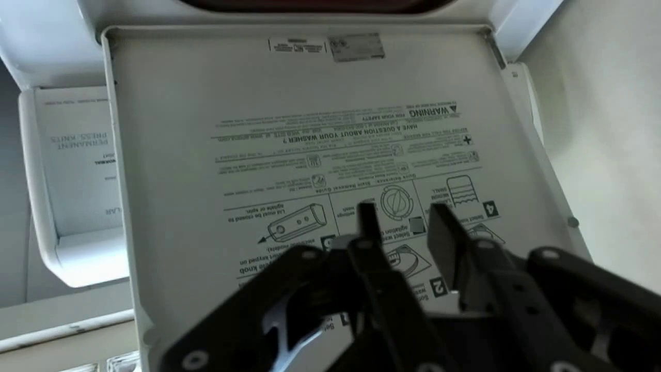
> Guess how far the printed lid @ (309, 171) is from the lens.
0.415 m
> Depth reading at the point at (538, 290)?
0.096 m
> Estimate the real-world distance between the printed lid @ (309, 171) and the point at (126, 138).
0.180 m
> which is nearer, the point at (454, 342) or the point at (441, 88)
the point at (454, 342)
> Quick one: the point at (63, 92) or the point at (132, 334), which is farther out from the camera?
the point at (132, 334)
